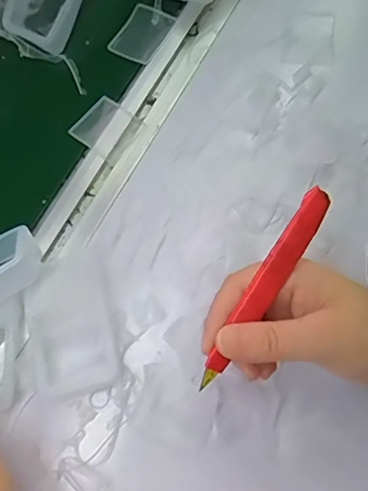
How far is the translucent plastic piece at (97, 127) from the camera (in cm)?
41.2
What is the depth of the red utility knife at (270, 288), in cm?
26.1
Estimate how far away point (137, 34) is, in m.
0.442
